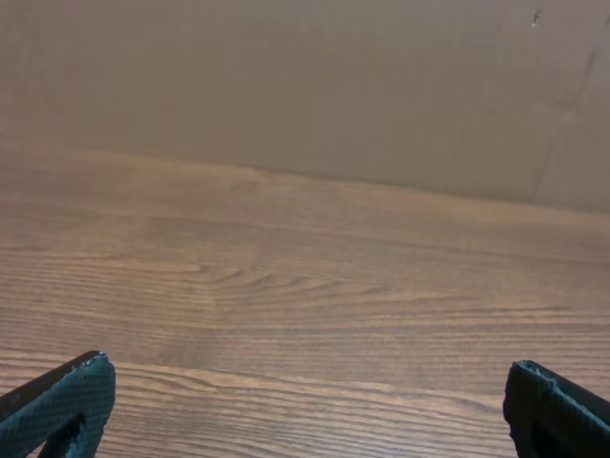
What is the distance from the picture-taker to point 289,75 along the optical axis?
1.825 feet

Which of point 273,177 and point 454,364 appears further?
point 273,177

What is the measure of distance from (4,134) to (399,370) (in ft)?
2.08

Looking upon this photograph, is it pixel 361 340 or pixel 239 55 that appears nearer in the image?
pixel 361 340

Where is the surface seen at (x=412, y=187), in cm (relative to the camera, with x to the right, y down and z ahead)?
(16.5, -6.4, 63.2)

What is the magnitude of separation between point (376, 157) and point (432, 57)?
0.502ft

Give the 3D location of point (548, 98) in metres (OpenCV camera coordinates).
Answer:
(0.343, -0.184, 0.571)

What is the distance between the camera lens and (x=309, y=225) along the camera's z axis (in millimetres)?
491

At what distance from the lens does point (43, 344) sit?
0.973 ft

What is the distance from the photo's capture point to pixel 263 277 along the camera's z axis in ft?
1.29

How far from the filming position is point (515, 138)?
0.60m

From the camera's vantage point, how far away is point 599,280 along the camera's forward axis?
46.7cm

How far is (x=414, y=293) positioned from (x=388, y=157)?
0.27 meters

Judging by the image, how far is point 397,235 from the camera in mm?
495

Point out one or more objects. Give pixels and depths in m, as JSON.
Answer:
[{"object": "plain tan cardboard wall", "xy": [287, 76], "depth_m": 0.557}]

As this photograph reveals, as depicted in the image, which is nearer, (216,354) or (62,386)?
(62,386)

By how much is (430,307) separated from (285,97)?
0.35 m

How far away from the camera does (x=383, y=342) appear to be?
340 mm
